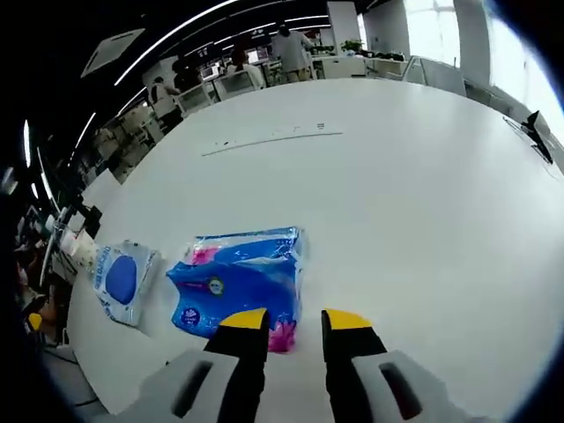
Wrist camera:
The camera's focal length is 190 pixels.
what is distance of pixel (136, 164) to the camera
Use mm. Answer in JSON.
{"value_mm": 3064}
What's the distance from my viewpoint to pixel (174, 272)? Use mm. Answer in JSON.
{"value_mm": 142}
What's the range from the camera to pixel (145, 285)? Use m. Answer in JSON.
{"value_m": 0.179}
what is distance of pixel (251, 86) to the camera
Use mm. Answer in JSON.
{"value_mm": 1938}
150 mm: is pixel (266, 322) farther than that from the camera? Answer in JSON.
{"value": false}
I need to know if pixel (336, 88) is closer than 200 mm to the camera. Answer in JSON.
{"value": false}
